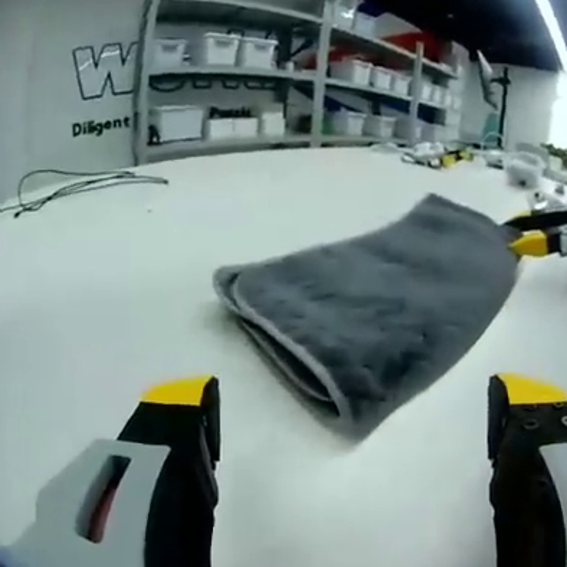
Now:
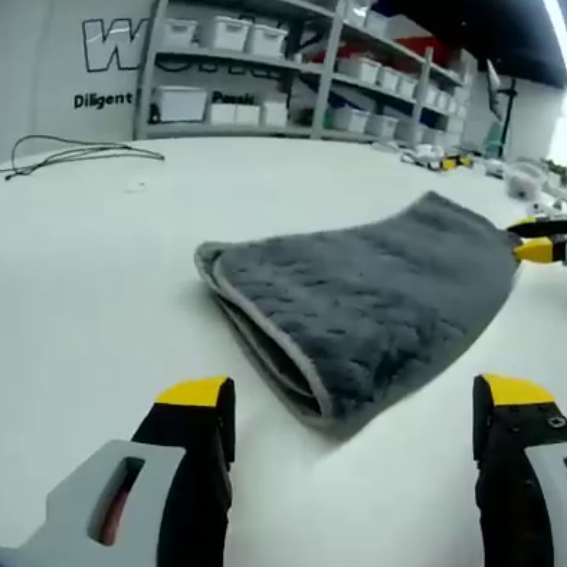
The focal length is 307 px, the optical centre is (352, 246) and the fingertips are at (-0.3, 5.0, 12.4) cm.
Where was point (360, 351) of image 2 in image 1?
[368, 356]
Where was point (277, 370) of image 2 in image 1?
[297, 380]
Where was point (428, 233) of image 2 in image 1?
[428, 237]
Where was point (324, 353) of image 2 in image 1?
[338, 361]
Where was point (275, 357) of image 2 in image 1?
[295, 368]
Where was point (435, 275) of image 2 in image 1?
[437, 278]
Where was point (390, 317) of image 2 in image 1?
[396, 322]
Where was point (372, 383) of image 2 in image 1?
[379, 384]
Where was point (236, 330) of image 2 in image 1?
[258, 347]
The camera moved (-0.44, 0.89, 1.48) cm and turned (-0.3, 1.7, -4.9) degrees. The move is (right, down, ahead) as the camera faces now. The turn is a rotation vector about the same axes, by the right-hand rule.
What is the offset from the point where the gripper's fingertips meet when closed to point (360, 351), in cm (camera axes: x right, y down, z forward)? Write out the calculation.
In image 1: (368, 356)
Lens distortion: small
Without the rotation = (368, 356) rotated by (0.3, -1.7, 4.9) degrees = (350, 355)
Parallax in x = 350 - 360 = -10 px
Pixels from centre = 350 - 352 = -2 px
Depth = (focal length · move right - pixels from centre · move ahead) / parallax = (307 · (-0.44) - (-2) · 1.48) / (-10) = (-135.08 - (-2.96)) / (-10) = -132.12 / (-10) = 13.2 cm
Right of the camera ≈ 0.4 cm
Down from the camera ≈ 4.7 cm
From the fingertips = (right, down, depth) - fingertips = (0.4, 4.7, 13.2) - (-0.3, 5.0, 12.4) = (0.7, -0.3, 0.8) cm
Between the fingers? maybe
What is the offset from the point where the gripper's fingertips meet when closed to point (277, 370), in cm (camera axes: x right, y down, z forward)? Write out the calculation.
In image 1: (297, 380)
Lens distortion: too large to triangulate
Estimated depth ≈ 14.7 cm
Right of the camera ≈ -3.9 cm
Down from the camera ≈ 6.5 cm
From the fingertips = (right, down, depth) - fingertips = (-3.9, 6.5, 14.7) - (-0.3, 5.0, 12.4) = (-3.6, 1.5, 2.3) cm
Between the fingers? no
